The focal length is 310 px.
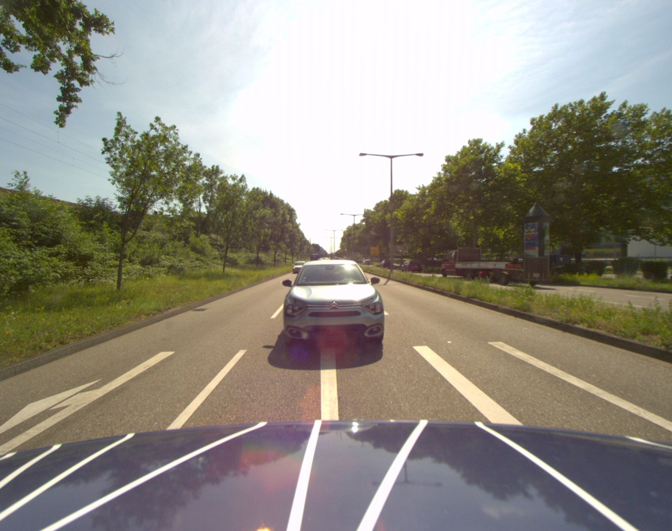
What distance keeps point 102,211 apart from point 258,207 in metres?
11.1

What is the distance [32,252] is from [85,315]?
9020 mm

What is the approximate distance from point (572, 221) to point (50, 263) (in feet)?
108

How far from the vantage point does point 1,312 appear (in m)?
8.59

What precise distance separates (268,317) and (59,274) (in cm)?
970

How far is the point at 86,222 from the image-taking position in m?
19.4

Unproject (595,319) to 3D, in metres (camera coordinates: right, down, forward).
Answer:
(5.18, 1.09, 6.58)

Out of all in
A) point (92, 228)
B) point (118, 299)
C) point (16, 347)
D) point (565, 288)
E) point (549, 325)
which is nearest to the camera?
point (16, 347)

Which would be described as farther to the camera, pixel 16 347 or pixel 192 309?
pixel 192 309

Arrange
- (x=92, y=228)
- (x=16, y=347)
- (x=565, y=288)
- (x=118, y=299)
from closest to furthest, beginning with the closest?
1. (x=16, y=347)
2. (x=118, y=299)
3. (x=565, y=288)
4. (x=92, y=228)

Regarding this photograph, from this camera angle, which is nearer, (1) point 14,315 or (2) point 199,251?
(1) point 14,315

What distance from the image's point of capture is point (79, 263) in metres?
14.2

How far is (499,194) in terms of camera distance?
27.5 metres

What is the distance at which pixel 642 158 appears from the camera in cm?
2580

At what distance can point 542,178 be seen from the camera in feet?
95.3

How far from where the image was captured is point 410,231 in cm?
4854

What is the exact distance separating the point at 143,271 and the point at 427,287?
51.6 feet

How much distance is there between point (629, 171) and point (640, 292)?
17.5 m

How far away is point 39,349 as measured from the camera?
5.13 metres

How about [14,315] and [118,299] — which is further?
[118,299]

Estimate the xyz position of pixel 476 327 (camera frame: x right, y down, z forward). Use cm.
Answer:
(320, 141, 735)

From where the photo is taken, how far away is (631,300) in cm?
1291

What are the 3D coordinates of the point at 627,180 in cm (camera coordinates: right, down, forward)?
(2198, -646, 2499)
